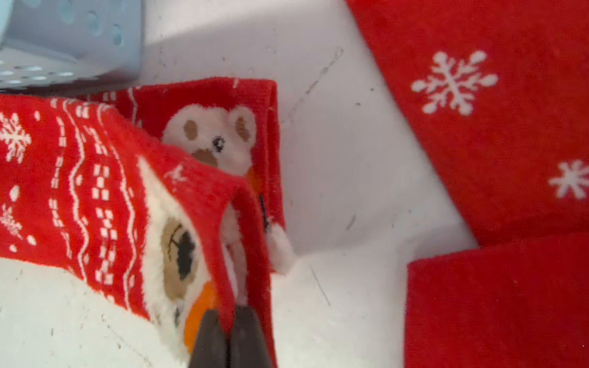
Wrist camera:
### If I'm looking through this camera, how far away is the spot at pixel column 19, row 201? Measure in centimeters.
roughly 16 centimeters

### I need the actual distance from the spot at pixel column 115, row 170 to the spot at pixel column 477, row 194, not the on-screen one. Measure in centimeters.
roughly 14 centimeters

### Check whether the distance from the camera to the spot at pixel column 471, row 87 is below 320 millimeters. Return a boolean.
true

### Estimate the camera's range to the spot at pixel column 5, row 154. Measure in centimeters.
roughly 16 centimeters

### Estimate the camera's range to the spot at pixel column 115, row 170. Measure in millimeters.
roughly 148 millimeters

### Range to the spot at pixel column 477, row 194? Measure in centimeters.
roughly 14 centimeters

